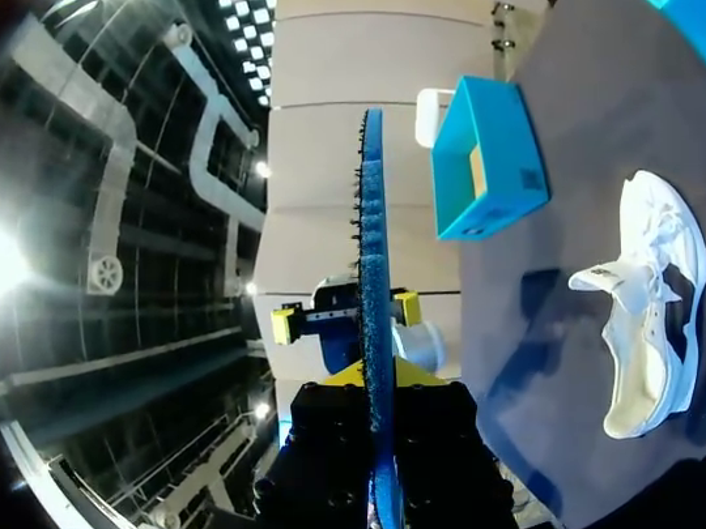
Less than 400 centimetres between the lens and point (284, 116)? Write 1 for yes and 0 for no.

1

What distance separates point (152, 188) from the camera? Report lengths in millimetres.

about 3088 millimetres

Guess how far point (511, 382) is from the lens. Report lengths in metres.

about 0.551 metres

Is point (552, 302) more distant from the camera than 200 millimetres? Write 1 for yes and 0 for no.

1

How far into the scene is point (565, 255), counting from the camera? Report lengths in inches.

about 14.8 inches

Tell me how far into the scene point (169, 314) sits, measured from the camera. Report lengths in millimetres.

about 3628 millimetres

